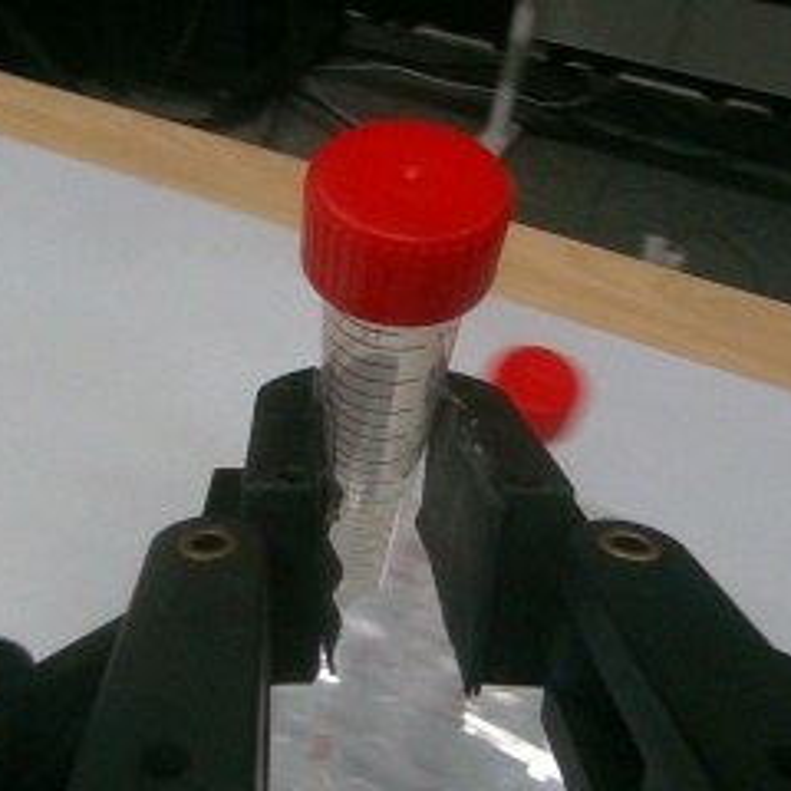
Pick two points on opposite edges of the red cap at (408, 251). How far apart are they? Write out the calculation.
Physical size ≈ 1.7 cm
Opposite edges: (408, 123), (408, 324)
Apparent size = 324 − 123 = 201 px
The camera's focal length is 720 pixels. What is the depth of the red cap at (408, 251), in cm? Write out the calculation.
Distance from the camera = focal length × physical size / apparent size = 720 × 1.7 / 201 = 6.1 cm
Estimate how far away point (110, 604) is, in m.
0.248
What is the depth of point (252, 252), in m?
0.380
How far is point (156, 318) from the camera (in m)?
0.344
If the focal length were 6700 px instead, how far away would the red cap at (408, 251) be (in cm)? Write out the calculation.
Distance from the camera = focal length × physical size / apparent size = 6700 × 1.7 / 201 = 56.7 cm
